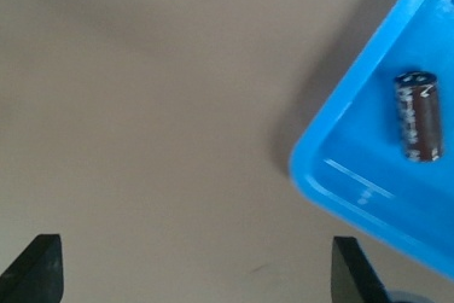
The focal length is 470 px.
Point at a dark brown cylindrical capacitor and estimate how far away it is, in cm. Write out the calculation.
Location: (419, 117)
Opposite edges: (415, 71), (424, 161)
Size in pixels = sqrt((424 - 415)**2 + (161 - 71)**2) = 90 px
True size ~ 6.5 cm
Depth = focal length * true size / size in pixels = 470 * 6.5 / 90 = 33.9 cm
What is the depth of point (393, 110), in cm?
35.8
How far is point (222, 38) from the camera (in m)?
0.354
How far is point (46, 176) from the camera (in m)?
0.406
